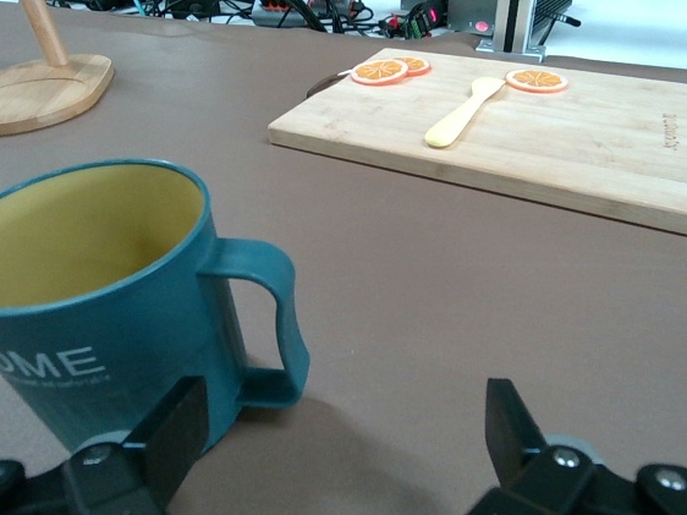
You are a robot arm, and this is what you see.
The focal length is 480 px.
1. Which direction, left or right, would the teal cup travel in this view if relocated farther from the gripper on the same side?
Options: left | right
left
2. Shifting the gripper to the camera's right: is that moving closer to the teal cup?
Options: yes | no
no
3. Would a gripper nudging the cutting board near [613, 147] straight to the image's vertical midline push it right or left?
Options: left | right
left
